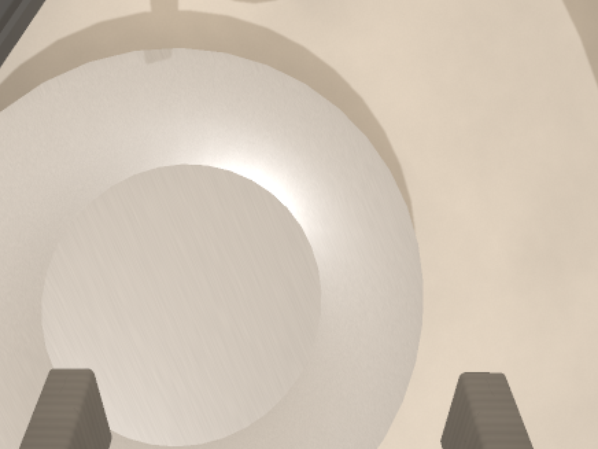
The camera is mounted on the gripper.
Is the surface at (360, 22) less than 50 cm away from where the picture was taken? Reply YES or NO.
YES
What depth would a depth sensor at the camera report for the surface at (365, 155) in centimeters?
About 24.1 cm
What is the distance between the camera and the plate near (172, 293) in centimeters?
About 22.5 cm
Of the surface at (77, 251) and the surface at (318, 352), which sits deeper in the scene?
The surface at (318, 352)
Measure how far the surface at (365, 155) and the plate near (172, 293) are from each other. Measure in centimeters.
About 9.6 cm
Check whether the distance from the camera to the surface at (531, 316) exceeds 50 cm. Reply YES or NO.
NO
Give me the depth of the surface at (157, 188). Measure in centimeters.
About 22.2 cm
